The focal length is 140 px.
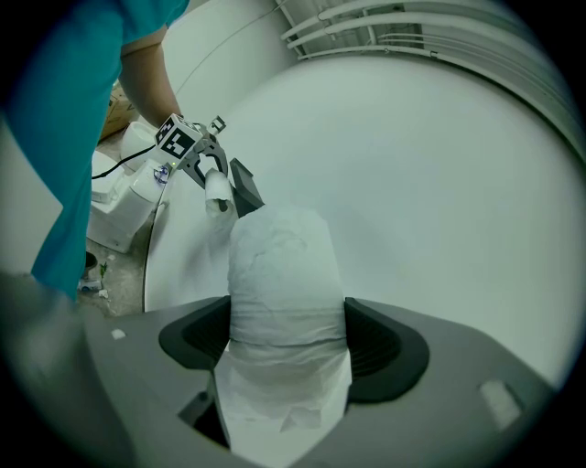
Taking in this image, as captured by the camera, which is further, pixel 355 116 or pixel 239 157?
pixel 239 157

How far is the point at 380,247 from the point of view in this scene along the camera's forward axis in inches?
8.24

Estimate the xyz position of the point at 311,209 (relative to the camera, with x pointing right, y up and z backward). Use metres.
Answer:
(0.046, 0.043, -0.298)

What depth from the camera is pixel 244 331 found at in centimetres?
8.3

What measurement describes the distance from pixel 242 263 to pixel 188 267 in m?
0.46

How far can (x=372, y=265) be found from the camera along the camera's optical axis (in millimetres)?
205

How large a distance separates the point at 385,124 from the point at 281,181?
34.8 centimetres

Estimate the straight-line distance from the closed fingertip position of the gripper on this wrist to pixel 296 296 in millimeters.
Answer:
23

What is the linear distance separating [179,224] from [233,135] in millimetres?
620

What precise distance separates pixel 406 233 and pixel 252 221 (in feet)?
0.80

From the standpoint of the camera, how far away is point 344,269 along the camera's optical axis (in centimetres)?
22.4

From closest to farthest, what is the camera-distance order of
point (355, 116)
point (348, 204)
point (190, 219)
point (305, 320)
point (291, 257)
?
point (305, 320) → point (291, 257) → point (348, 204) → point (355, 116) → point (190, 219)

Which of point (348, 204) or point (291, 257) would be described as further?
point (348, 204)

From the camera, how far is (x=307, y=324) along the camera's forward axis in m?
0.08

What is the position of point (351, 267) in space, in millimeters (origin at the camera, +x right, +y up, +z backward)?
(102, -64, -220)

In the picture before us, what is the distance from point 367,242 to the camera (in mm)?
222

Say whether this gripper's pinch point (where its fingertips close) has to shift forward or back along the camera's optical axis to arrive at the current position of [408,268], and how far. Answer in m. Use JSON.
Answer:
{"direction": "forward", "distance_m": 0.070}

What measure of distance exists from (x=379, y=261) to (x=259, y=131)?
28.86 inches

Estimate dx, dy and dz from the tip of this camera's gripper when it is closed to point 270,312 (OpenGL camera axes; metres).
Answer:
(-0.007, -0.002, 0.022)

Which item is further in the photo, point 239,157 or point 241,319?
point 239,157

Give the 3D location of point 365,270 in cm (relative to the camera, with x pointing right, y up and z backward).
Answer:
(12.4, -6.7, -20.8)

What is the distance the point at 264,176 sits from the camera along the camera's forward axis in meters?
0.42

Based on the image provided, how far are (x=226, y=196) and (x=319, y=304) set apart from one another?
1.019 ft

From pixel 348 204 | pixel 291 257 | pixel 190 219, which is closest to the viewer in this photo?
pixel 291 257

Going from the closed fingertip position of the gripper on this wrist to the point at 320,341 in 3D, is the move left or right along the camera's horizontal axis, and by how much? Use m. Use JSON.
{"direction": "right", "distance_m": 0.026}

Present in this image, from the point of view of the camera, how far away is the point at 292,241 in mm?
108

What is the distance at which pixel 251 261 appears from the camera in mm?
104
